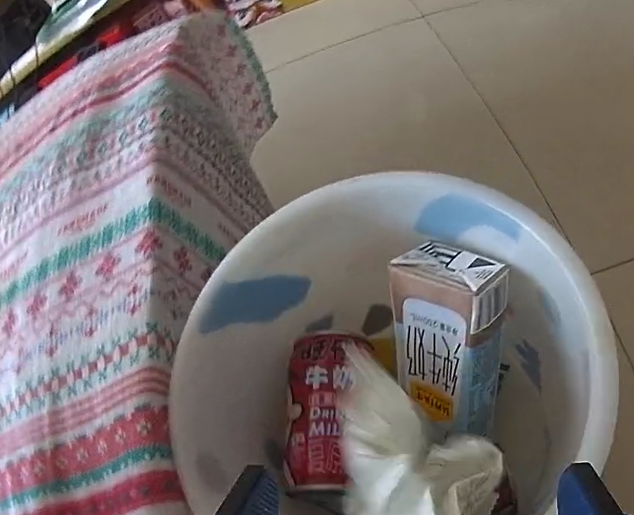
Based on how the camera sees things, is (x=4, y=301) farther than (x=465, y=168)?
No

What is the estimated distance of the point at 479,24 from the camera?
2.454 ft

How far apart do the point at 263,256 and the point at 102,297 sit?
0.300 feet

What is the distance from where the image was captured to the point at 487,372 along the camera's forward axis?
8.61 inches

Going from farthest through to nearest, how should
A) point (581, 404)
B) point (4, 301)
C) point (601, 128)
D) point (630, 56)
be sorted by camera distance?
point (630, 56), point (601, 128), point (4, 301), point (581, 404)

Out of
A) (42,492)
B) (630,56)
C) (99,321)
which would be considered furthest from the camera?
(630,56)

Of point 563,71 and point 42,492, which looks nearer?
point 42,492

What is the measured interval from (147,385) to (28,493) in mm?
93

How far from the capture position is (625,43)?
0.634 meters

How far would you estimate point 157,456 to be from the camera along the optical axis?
18.6 cm

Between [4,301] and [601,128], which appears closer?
[4,301]

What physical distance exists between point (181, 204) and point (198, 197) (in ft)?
0.077

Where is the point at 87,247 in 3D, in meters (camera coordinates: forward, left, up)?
(0.268, 0.137, 0.011)

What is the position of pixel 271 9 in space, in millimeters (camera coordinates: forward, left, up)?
(954, 119, 533)

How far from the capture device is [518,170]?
56.5 cm

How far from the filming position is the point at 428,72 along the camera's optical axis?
71.4cm

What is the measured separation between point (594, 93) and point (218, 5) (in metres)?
0.842

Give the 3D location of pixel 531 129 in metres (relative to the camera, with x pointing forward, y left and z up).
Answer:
(0.592, -0.275, 0.181)

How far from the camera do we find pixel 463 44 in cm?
73.0

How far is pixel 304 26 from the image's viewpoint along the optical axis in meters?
0.909

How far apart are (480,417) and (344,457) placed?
0.074 meters

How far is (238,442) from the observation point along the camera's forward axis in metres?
0.226

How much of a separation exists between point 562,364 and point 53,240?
0.302m
